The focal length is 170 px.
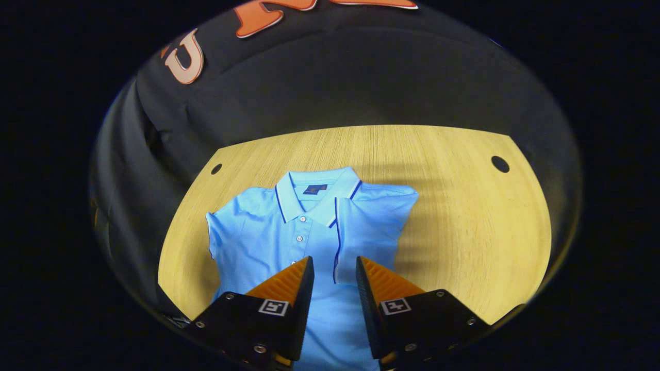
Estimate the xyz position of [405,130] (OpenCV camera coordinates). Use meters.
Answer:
(0.183, -0.165, 0.352)

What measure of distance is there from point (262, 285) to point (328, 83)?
1.268 ft

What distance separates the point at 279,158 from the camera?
1.328ft

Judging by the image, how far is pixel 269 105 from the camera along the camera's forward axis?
0.359 metres

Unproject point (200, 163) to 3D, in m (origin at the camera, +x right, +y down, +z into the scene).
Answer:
(-0.560, -0.128, 0.536)

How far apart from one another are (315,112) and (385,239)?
36.1 centimetres

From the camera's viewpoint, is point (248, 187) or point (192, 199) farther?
point (192, 199)

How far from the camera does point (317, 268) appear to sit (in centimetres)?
21.3

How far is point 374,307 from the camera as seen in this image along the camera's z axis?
68mm

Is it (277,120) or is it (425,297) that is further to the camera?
(277,120)

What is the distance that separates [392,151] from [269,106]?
33.4 centimetres

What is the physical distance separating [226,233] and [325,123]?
0.393 meters

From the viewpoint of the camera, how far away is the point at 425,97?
260 mm

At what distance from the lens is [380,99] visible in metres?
0.301

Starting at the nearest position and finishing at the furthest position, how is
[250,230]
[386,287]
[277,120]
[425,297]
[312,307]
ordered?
1. [425,297]
2. [386,287]
3. [312,307]
4. [250,230]
5. [277,120]

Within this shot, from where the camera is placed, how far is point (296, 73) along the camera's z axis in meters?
0.262

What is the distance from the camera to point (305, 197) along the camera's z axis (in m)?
0.299
